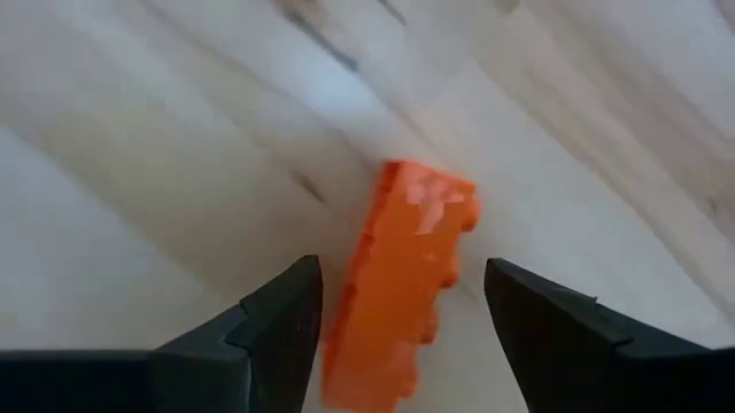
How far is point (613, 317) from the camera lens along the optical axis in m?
0.068

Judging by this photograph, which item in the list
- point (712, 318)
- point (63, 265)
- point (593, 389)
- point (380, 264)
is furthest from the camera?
point (712, 318)

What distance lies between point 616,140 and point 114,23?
0.162m

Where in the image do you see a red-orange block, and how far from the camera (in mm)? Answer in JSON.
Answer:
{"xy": [401, 291], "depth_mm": 93}

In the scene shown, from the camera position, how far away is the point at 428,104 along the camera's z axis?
4.67 inches

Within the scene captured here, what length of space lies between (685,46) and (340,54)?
115 mm

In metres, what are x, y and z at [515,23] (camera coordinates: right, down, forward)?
(0.045, -0.059, 0.118)

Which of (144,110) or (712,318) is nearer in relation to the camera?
(144,110)

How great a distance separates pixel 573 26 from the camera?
120mm

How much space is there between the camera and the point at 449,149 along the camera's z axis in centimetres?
12.1

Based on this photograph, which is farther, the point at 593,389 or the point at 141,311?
the point at 141,311

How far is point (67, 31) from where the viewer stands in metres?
0.106

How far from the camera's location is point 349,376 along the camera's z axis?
9.4 centimetres

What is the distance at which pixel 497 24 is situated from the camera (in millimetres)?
117

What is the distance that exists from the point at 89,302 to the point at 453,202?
0.381 ft

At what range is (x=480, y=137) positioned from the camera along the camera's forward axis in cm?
12.1

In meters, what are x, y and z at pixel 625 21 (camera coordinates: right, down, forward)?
(0.082, -0.061, 0.121)

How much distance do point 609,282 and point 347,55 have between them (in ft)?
0.391
